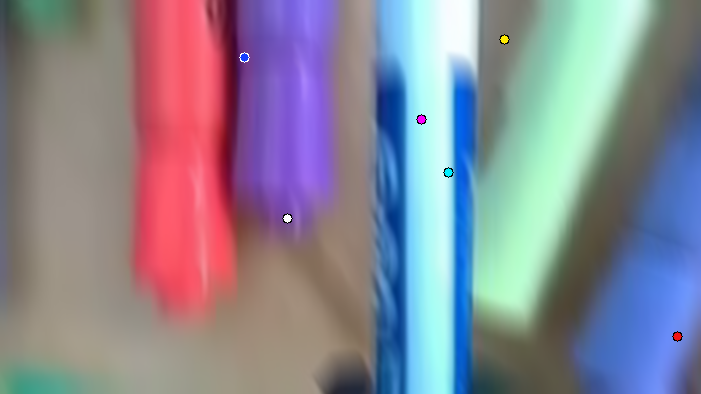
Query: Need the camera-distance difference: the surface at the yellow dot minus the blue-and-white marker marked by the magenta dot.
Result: The surface at the yellow dot is farther by 6.5 centimeters.
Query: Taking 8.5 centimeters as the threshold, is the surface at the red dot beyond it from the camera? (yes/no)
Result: Yes.
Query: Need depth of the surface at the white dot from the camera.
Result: Depth: 14.7 centimeters.
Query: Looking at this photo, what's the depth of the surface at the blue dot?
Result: The camera is 14.6 centimeters from the surface at the blue dot.
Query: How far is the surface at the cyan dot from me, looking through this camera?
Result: About 9.0 centimeters.
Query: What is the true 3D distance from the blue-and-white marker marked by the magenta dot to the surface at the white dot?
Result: Straight line: 6.1 centimeters.
